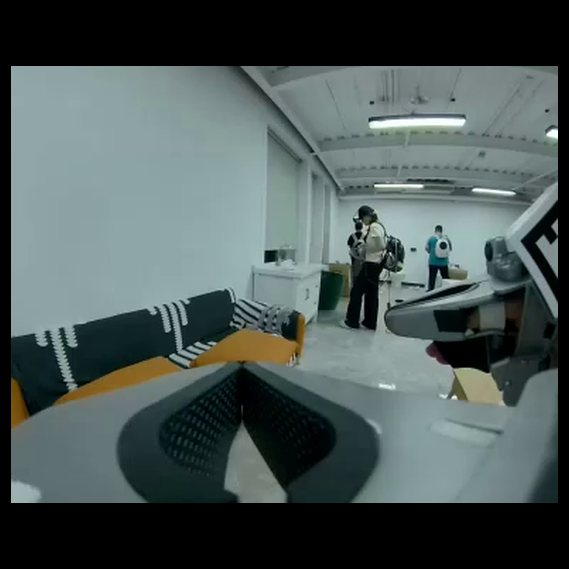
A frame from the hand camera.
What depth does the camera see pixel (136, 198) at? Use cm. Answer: Depth: 90.8 cm.
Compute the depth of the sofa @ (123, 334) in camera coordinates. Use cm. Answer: Depth: 87.6 cm.
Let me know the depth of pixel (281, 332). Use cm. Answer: About 156.8 cm.
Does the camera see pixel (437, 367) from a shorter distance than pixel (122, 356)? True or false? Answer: False
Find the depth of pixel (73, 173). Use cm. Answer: Somewhere near 58.8 cm.
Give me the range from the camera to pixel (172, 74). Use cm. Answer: Approximately 88.5 cm.
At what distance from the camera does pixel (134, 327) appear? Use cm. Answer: Roughly 93.8 cm from the viewpoint.
